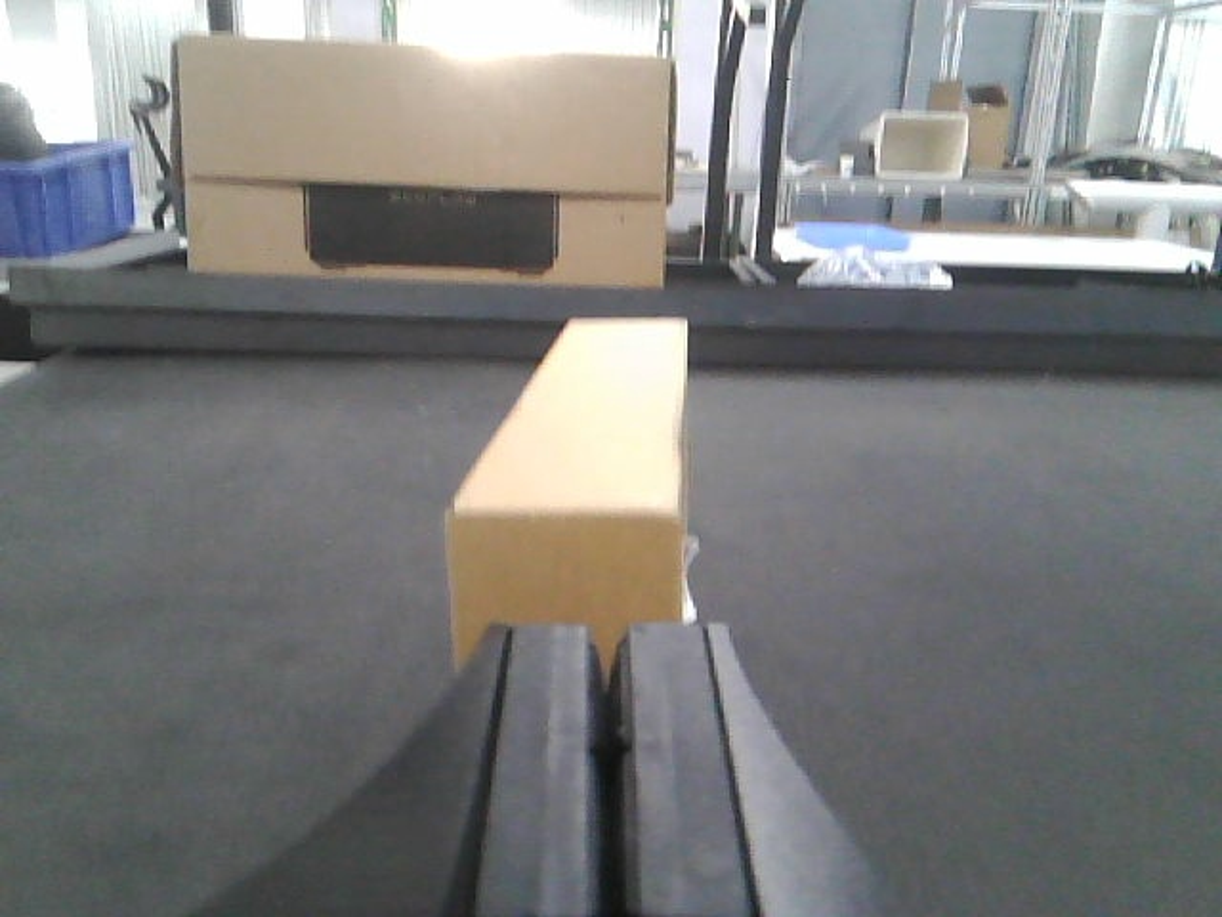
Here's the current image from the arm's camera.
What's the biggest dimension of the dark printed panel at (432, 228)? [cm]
24.5 centimetres
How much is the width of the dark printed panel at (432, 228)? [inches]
2.9 inches
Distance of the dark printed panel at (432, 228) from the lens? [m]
0.929 metres
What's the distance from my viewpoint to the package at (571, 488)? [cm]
22.7 centimetres
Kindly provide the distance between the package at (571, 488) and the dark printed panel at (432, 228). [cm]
74.9 centimetres
